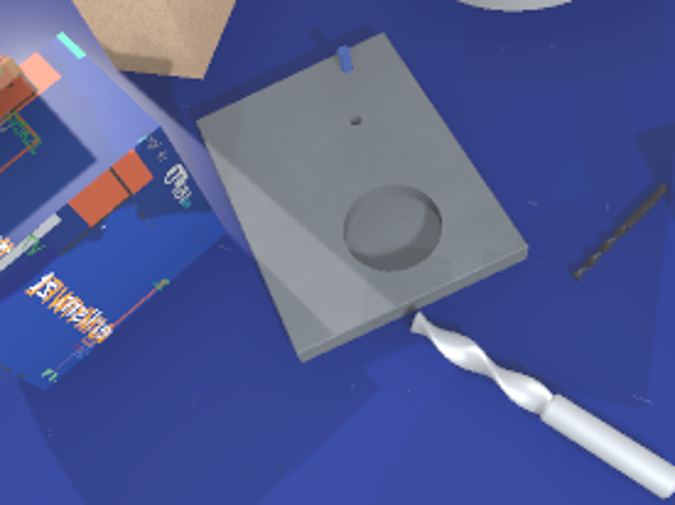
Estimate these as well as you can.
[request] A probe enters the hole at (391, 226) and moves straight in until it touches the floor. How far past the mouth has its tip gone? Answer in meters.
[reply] 0.009
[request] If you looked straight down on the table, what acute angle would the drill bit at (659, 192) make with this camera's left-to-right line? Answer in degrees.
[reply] 44
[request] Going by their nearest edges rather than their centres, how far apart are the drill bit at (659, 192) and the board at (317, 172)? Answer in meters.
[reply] 0.017
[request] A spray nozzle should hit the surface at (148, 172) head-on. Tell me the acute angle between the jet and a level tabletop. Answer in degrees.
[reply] 0
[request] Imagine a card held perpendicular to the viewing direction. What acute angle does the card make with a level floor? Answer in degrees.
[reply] 27
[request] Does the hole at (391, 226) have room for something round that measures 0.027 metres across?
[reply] Yes.
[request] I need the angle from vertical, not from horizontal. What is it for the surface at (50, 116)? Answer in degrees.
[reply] 90
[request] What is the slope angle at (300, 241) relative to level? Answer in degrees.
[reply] 0
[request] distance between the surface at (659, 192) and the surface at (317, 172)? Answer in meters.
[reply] 0.130
